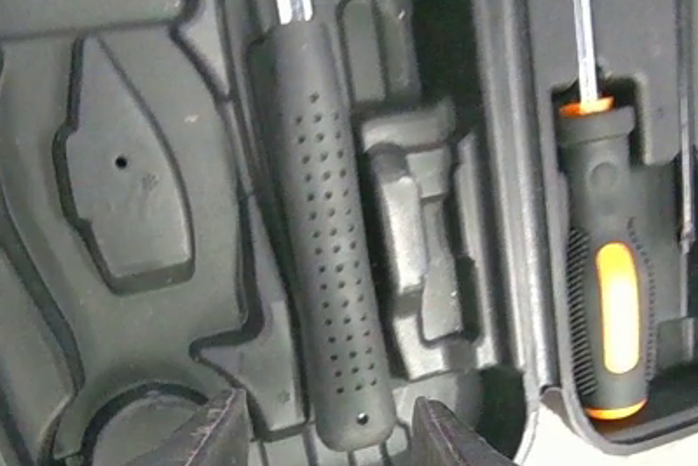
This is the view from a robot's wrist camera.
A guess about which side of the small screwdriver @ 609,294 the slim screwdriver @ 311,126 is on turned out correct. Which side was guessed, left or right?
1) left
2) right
1
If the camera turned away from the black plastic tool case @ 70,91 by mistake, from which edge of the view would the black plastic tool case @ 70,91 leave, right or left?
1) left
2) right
1
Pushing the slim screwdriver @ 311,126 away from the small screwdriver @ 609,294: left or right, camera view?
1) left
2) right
1
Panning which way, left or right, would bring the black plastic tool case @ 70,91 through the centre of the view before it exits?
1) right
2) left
2
